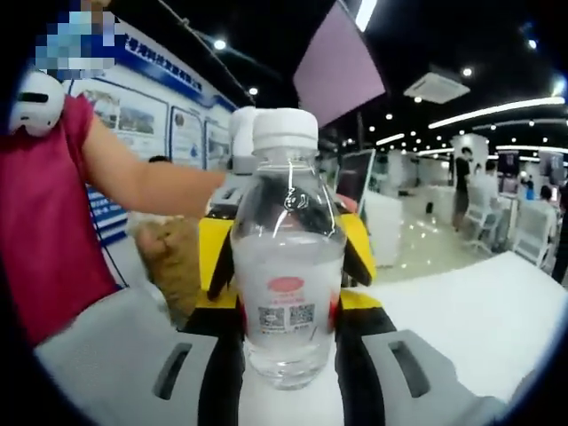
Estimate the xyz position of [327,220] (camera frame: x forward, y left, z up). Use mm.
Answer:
(75, -16, -4)

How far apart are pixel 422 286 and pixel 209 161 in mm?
2741

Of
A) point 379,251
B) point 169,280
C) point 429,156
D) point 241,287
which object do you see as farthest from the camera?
point 429,156

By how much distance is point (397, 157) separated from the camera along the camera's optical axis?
4.271m

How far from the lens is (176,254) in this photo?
2.490 feet

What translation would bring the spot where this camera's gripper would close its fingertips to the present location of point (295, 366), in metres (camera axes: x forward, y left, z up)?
(-0.053, 0.008, -0.029)

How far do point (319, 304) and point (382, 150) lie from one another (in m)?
5.257

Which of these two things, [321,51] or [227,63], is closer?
[321,51]

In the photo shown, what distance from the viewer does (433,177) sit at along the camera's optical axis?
3710 mm

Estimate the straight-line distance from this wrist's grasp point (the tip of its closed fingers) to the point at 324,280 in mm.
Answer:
61

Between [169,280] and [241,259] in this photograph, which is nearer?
[241,259]

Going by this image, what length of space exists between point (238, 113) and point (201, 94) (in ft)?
8.587

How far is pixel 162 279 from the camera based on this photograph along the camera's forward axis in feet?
2.321

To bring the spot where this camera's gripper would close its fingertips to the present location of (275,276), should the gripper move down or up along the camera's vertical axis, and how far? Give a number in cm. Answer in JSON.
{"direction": "up", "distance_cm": 3.0}

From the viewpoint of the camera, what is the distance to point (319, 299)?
74 mm

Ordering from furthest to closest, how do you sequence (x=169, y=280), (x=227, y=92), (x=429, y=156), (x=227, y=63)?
(x=429, y=156) > (x=227, y=92) > (x=227, y=63) > (x=169, y=280)

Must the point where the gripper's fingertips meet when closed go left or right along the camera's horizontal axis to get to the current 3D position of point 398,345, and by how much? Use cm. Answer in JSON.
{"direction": "right", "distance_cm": 3.1}

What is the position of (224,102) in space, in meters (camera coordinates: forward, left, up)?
(2.771, 1.097, 1.863)

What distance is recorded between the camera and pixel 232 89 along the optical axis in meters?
2.778

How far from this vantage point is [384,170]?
14.667 ft

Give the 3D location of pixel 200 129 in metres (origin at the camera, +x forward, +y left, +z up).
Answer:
(2.161, 1.175, 1.075)

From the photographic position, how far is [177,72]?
56.56 inches

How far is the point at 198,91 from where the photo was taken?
1.931 meters

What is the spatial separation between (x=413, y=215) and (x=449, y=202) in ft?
3.407

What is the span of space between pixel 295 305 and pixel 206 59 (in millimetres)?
2937

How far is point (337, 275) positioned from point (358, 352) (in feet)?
0.120

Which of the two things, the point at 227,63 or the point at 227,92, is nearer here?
the point at 227,63
